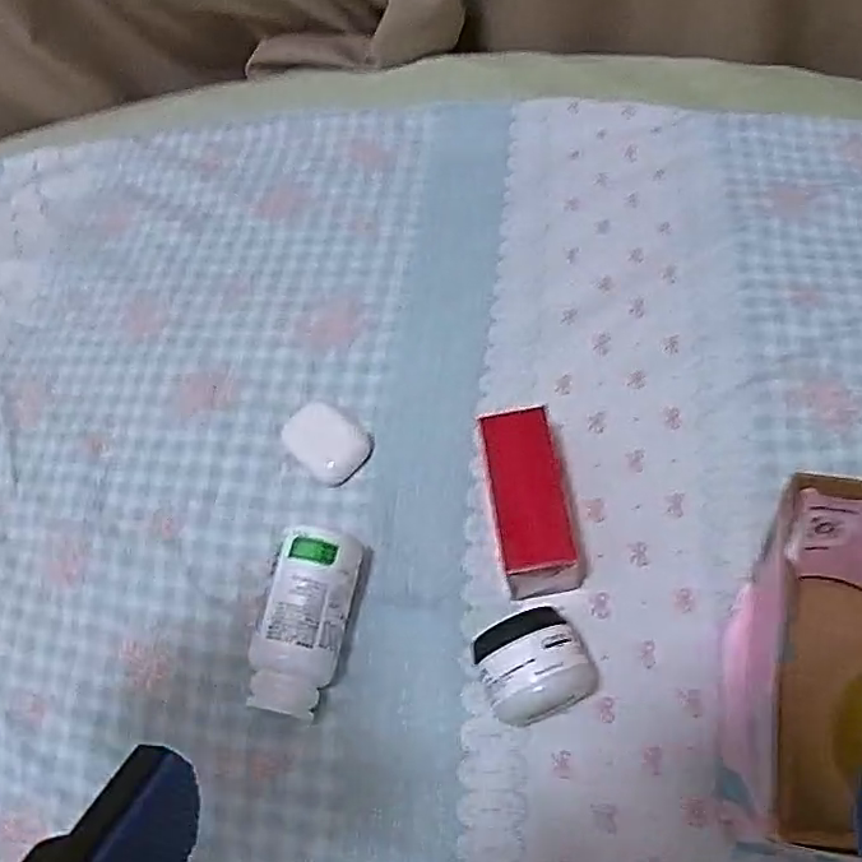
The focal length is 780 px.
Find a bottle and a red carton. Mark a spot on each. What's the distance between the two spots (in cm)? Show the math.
Bottle: at (296, 644), depth ≈ 41.4 cm
Red carton: at (522, 466), depth ≈ 45.3 cm
Offset across the image ≈ 15.9 cm
Depth offset = 45.3 - 41.4 = 3.9 cm
Distance = √(offset across the image² + depth offset²) = √(15.9² + 3.9²) = 16.4 cm
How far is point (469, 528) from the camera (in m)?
0.480
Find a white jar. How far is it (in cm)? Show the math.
Pixel: (536, 667)
Edge pixels: (514, 614), (554, 713)
Size in pixels = √((554 - 514)² + (713 - 614)²) = 107 px
Actual size ≈ 5.6 cm
Distance from the camera = focal length × actual size / size in pixels = 780 × 5.6 / 107 = 40.8 cm
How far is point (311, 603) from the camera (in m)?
0.421
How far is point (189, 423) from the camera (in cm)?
52.4
